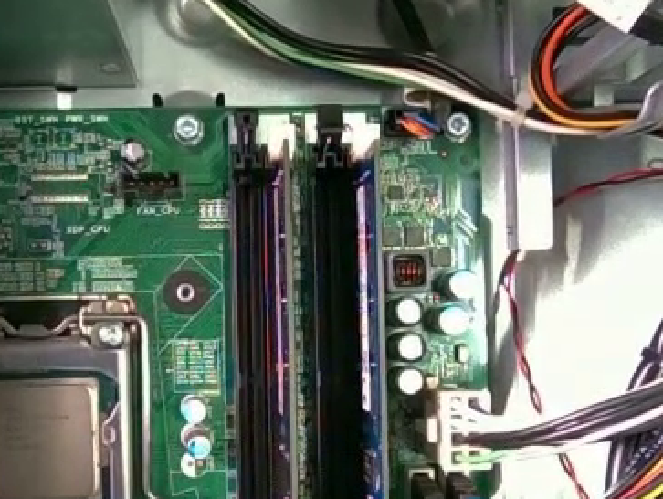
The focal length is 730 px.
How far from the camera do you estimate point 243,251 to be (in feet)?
0.628

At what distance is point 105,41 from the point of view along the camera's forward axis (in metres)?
0.173

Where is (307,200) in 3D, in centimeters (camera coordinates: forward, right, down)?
(19.0, -0.6, -1.2)

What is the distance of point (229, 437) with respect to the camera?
0.186 meters

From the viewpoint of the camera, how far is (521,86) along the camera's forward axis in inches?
8.40

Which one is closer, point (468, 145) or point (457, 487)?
point (457, 487)

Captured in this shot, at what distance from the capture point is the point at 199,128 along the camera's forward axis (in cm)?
19.5

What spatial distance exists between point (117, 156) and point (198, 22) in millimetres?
47

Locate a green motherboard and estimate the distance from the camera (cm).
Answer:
(15, 170), 18.8 cm

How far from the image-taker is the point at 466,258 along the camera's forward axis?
20.1 cm

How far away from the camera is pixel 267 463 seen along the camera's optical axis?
18.6cm

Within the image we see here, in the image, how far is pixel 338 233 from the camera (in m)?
0.187

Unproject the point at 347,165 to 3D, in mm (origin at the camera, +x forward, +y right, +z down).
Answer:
(186, 4, -21)

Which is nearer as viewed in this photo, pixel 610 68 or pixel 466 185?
pixel 610 68

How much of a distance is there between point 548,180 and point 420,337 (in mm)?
61

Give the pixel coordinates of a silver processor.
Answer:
[41, 443]

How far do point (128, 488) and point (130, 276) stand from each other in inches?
2.19

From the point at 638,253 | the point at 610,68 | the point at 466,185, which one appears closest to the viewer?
the point at 610,68
